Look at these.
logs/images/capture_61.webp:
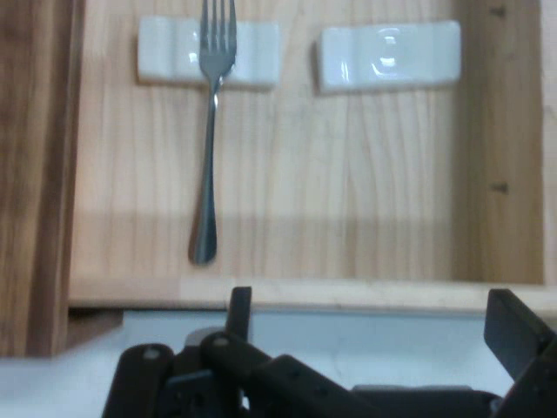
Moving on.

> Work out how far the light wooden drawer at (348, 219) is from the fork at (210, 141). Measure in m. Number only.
0.123
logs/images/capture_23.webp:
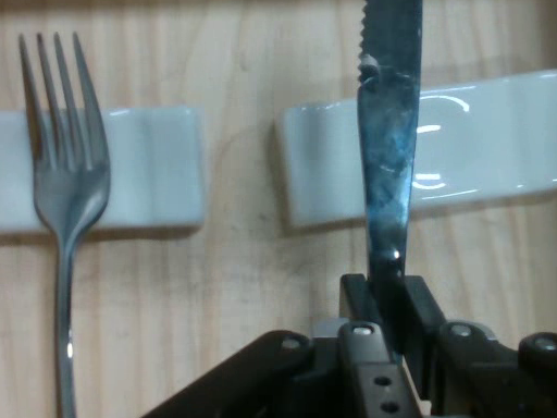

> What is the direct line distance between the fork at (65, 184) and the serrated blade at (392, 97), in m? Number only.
0.125
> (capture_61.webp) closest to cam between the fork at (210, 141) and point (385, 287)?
point (385, 287)
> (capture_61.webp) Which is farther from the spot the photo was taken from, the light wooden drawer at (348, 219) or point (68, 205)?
light wooden drawer at (348, 219)
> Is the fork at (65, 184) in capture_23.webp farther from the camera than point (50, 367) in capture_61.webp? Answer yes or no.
no
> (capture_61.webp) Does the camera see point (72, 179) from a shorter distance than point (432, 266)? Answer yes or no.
yes
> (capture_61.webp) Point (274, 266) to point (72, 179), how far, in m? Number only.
0.163
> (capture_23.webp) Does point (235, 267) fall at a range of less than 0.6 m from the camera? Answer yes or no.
yes
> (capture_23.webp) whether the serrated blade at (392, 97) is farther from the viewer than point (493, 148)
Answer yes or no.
no
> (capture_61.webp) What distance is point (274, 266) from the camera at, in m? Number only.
0.400
